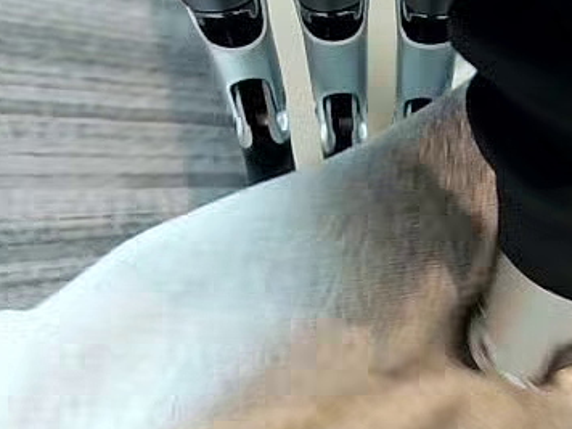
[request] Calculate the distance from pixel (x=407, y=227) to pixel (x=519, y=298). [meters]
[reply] Estimated: 0.023 meters.
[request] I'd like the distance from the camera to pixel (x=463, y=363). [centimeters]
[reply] Roughly 8.5 centimeters.
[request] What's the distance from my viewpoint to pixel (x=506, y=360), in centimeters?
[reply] It's roughly 7.9 centimeters from the lens.
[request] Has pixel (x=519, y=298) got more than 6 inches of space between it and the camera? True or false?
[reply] false
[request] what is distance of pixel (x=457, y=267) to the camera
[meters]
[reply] It's roughly 0.082 meters from the lens.
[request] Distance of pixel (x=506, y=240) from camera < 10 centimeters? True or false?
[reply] true
